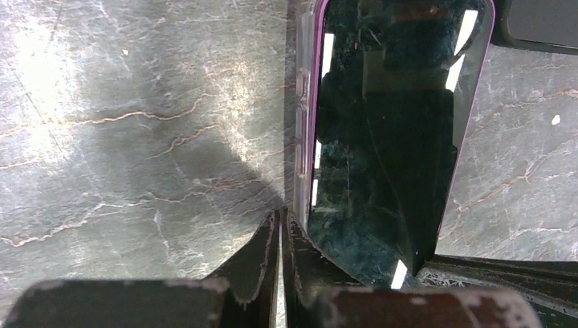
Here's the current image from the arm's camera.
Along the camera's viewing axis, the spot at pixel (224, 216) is 14.1 centimetres out.
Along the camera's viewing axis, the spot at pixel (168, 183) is 12.8 centimetres out.
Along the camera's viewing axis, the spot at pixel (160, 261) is 13.7 centimetres out.
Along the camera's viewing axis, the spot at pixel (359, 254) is 15.8 centimetres out.
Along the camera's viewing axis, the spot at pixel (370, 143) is 14.1 centimetres out.
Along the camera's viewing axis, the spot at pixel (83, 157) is 11.4 centimetres out.
